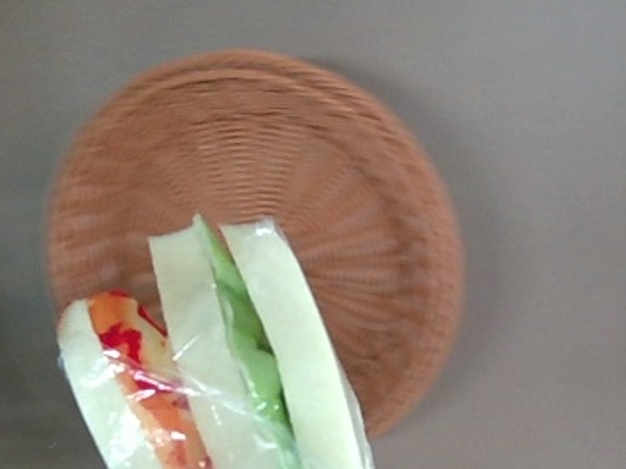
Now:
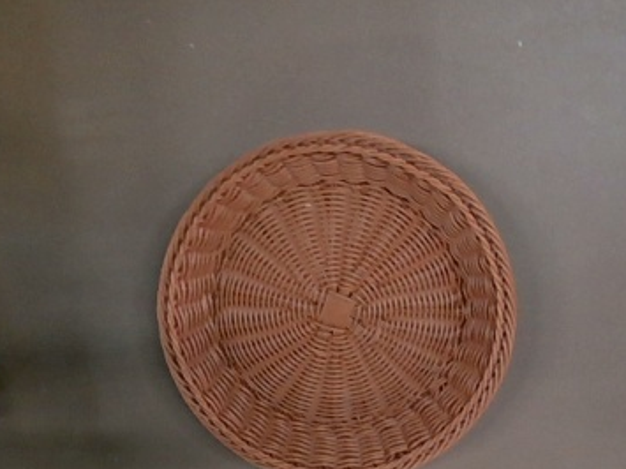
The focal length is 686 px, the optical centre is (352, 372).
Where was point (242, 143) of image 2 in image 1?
[127, 79]
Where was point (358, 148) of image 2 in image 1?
[247, 72]
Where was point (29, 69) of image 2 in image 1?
out of view
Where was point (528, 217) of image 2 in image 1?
[475, 135]
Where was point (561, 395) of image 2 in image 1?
[536, 347]
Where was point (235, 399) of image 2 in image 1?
hidden
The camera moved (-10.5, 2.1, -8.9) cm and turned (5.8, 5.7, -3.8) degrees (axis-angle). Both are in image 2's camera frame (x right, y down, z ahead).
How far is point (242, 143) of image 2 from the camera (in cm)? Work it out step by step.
Same point in image 1: (127, 79)
Lens distortion: small
With the camera's turn undone = (127, 79) rotated by (-5.8, -5.7, 3.8) degrees = (77, 133)
Disparity in x = 77 - 242 = -165 px
Pixels from centre = 77 - 352 = -275 px
Depth = (focal length · move right - pixels from centre · move ahead) / disparity = (686 · (-10.5) - (-275) · (-8.9)) / (-165) = (-7203 - 2447.5) / (-165) = -9650.5 / (-165) = 58.5 cm
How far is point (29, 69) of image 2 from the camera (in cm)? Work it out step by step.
Same point in image 1: out of view, so can't triangulate
Depth by eye ≈ 56.9 cm
